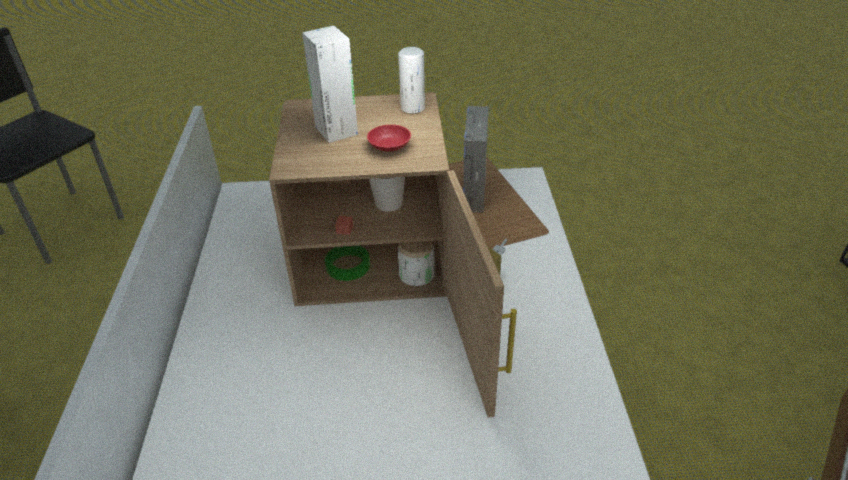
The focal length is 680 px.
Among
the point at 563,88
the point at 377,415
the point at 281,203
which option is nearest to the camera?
the point at 377,415

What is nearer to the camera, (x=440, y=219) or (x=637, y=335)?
(x=440, y=219)

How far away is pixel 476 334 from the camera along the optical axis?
1.26 meters

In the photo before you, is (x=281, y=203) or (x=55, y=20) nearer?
(x=281, y=203)

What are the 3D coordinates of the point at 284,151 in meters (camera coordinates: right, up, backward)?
(-0.282, 0.179, -1.375)

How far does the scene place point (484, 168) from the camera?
1.67m

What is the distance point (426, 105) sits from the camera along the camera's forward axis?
1.51 metres

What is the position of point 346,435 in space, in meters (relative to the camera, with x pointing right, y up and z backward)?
(-0.142, -0.359, -1.249)

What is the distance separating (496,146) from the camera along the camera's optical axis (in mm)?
3670

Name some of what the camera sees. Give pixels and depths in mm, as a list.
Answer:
- can (412, 80): 1427 mm
- block (344, 225): 1412 mm

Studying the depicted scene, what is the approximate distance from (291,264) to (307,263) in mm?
161

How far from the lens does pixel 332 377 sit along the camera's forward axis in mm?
1354

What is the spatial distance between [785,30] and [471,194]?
4.11 metres

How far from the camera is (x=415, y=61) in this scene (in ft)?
4.60

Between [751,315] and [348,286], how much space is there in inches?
72.66

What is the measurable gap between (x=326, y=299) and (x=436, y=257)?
281 mm

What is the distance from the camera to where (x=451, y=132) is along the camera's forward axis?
3.79m

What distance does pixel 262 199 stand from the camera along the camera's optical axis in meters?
1.83
